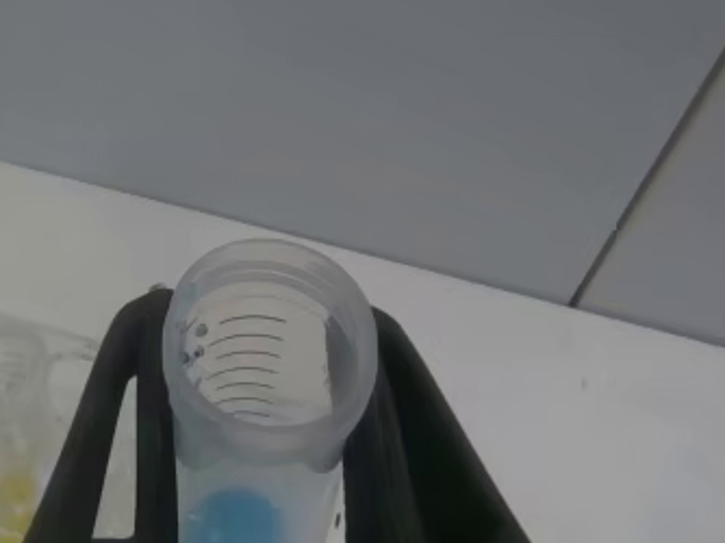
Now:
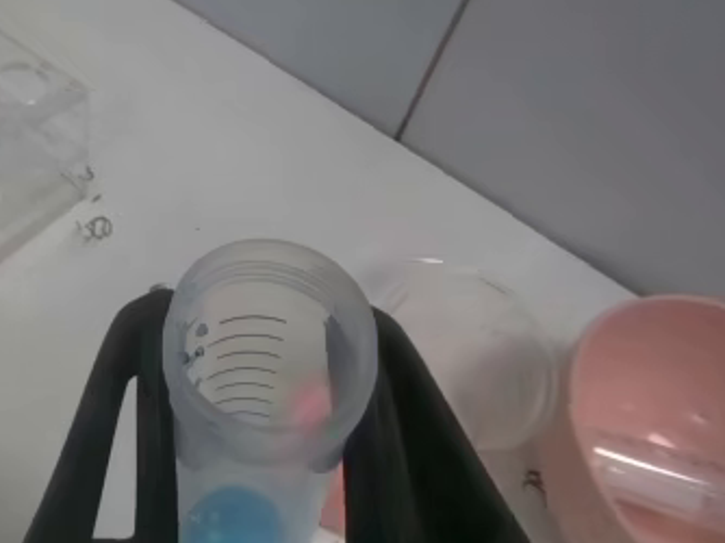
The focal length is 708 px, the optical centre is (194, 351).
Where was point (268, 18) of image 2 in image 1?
[385, 216]
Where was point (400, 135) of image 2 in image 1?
[576, 302]
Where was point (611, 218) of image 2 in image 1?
out of view
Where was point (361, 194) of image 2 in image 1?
[590, 388]
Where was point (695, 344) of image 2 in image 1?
out of view
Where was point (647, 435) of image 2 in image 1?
out of view
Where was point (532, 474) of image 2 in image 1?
out of view
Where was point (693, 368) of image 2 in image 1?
out of view
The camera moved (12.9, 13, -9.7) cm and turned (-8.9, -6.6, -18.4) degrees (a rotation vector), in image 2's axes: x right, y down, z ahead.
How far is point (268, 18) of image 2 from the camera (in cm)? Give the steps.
In image 1: (385, 216)
Lens distortion: small
Without the rotation = (385, 216) rotated by (8.9, 6.6, 18.4) degrees = (538, 179)
Shift in x = 538 - 268 = 270 px
Pixels from centre = 538 - 194 = 344 px
Depth = (focal length * move right - pixels from centre * move ahead) / shift = (708 * 12.9 - 344 * (-9.7)) / 270 = (9133.2 - (-3336.8)) / 270 = 12470 / 270 = 46.2 cm
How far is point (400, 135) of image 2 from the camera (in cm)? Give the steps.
In image 1: (576, 302)
Lens distortion: small
Without the rotation = (576, 302) rotated by (8.9, 6.6, 18.4) degrees = (706, 332)
Shift in x = 706 - 400 = 306 px
Pixels from centre = 706 - 194 = 512 px
Depth = (focal length * move right - pixels from centre * move ahead) / shift = (708 * 12.9 - 512 * (-9.7)) / 306 = (9133.2 - (-4966.4)) / 306 = 14099.6 / 306 = 46.1 cm
